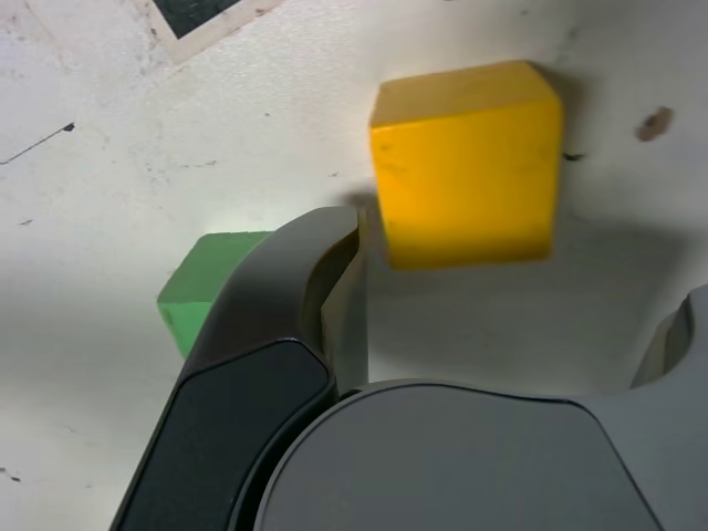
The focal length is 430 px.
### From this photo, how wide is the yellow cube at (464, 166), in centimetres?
4.2 centimetres

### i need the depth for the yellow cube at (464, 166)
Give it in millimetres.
100 millimetres

